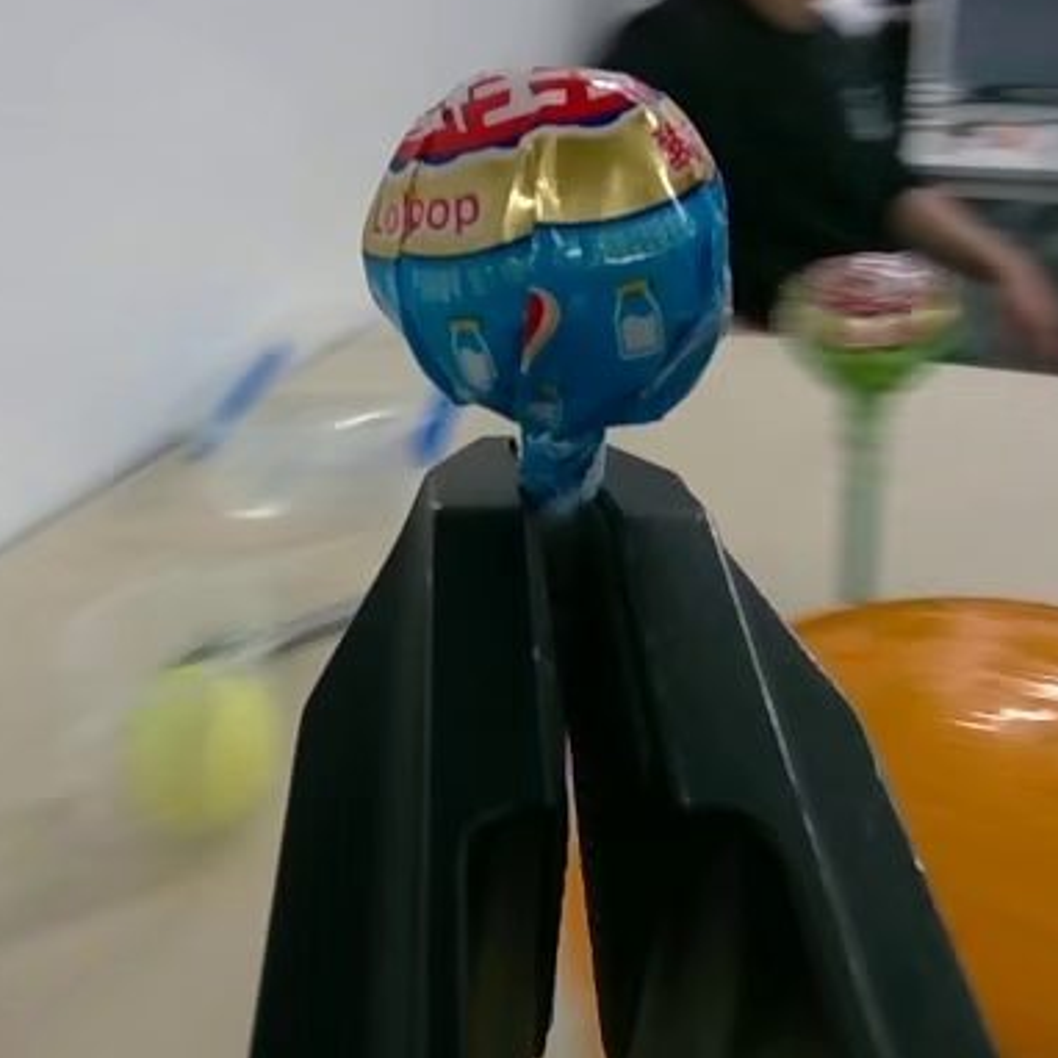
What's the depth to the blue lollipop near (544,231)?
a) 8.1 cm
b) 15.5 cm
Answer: a)
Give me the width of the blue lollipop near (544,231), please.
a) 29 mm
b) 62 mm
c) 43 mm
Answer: a)
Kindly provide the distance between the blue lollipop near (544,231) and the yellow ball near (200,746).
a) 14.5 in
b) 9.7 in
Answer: a)
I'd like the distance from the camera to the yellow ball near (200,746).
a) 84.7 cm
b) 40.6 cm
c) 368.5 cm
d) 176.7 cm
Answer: b)
